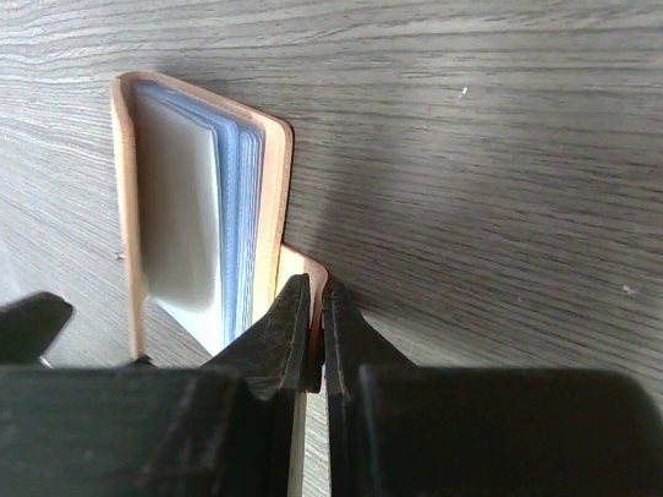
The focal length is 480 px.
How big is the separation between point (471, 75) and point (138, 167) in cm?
13.9

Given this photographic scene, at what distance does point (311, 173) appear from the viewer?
0.143m

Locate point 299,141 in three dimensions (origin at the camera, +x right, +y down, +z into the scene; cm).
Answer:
(-1.0, -3.2, 14.2)

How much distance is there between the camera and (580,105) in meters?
0.091

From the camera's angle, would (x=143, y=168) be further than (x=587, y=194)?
Yes

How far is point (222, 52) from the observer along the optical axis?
0.153 m

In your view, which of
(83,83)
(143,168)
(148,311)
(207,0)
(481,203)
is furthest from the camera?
(148,311)

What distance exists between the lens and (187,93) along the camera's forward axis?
16.8 centimetres

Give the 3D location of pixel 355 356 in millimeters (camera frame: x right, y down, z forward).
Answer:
(4, 19, 87)

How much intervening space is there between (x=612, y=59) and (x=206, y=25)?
12.2 cm

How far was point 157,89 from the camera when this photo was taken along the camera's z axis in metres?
0.172

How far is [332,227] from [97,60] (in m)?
0.146

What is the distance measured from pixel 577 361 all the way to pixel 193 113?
137 millimetres

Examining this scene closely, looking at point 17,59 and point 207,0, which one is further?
point 17,59

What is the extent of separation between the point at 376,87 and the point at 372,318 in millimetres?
67

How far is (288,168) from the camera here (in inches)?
5.81

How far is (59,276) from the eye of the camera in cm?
34.0

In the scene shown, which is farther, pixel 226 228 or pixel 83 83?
pixel 83 83

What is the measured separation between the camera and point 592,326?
0.336 feet

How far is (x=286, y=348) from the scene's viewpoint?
0.304ft

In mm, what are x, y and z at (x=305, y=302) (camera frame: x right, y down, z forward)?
(-7, 14, 126)

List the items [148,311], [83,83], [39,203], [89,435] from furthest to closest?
[39,203] > [148,311] > [83,83] > [89,435]

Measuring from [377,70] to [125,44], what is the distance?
12.6 centimetres
